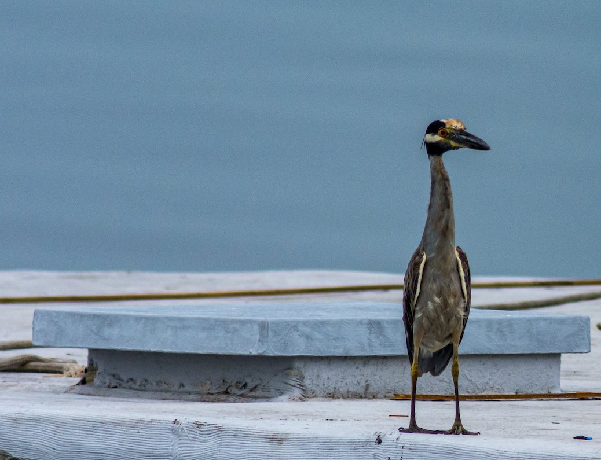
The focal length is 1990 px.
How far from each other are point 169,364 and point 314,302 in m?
3.00

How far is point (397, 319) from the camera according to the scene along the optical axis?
10535 millimetres

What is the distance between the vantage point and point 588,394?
1096 centimetres

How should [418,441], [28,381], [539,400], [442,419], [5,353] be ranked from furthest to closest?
[5,353], [28,381], [539,400], [442,419], [418,441]

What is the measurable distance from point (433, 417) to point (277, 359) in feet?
5.02

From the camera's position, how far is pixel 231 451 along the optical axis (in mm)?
7791

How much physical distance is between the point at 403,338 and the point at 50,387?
8.81 feet

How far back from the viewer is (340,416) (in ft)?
29.4

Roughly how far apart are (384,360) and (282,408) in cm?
130

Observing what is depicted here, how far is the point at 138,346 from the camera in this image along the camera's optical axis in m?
10.6

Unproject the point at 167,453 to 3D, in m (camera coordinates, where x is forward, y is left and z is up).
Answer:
(8.02, 0.53, -0.90)

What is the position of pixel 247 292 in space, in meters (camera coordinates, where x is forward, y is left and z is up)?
(24.80, 0.66, -0.78)

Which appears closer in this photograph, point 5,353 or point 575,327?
point 575,327

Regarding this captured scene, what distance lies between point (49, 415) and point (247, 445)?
123cm

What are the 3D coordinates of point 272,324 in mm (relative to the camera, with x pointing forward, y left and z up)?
(10063, 139, -479)

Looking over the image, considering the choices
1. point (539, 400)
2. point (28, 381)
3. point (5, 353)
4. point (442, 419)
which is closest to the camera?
point (442, 419)

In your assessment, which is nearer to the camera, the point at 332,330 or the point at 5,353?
the point at 332,330

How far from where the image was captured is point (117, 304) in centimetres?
2344

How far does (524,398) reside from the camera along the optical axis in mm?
10858

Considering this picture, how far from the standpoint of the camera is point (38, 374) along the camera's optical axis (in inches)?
534

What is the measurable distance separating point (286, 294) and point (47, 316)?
14.2 meters

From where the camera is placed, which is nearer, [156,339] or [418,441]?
[418,441]

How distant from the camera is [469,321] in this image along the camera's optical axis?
10.7 metres
